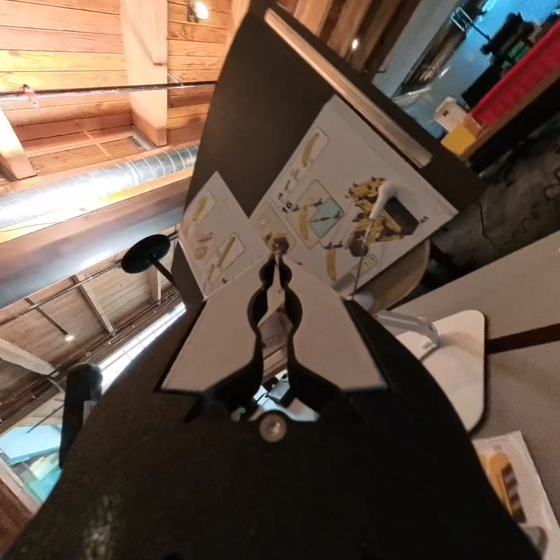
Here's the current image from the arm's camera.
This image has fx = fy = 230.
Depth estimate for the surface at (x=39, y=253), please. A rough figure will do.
84 inches.

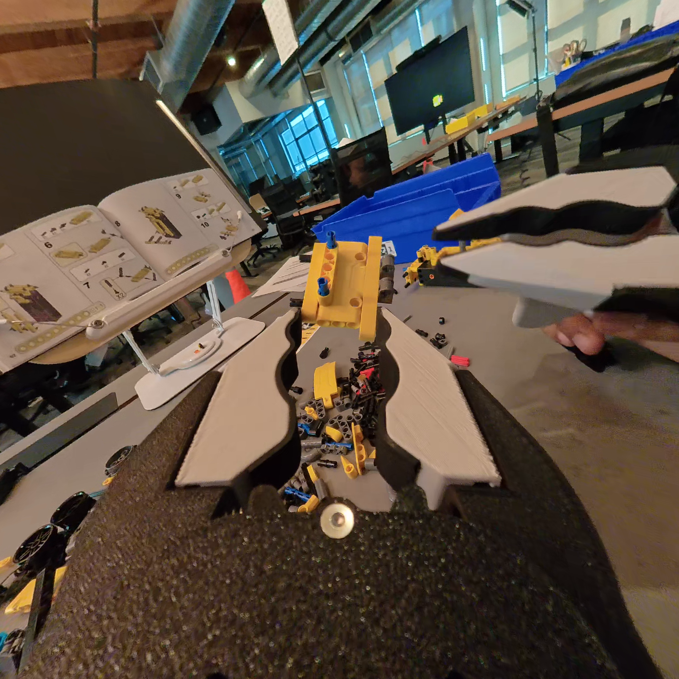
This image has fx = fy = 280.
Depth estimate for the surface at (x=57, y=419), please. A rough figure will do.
21 inches.

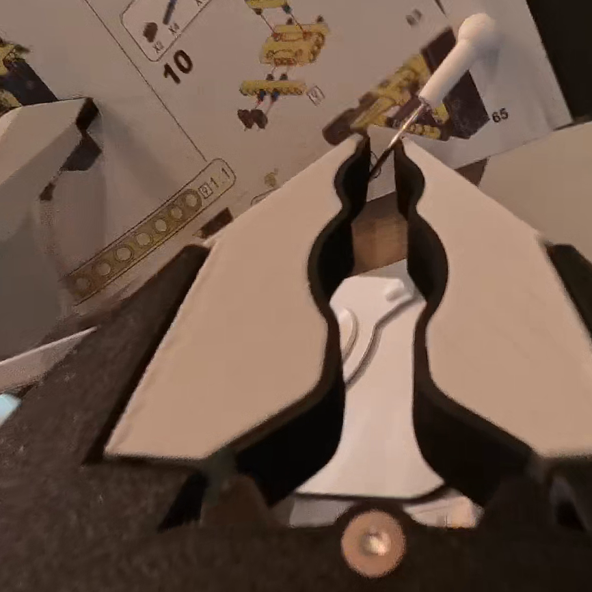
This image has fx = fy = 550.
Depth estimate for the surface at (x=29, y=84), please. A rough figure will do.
7 inches.

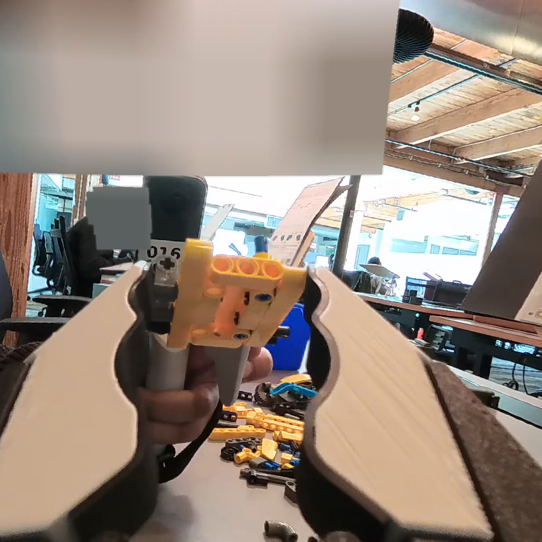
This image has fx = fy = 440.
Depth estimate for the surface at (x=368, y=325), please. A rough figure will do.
4 inches.

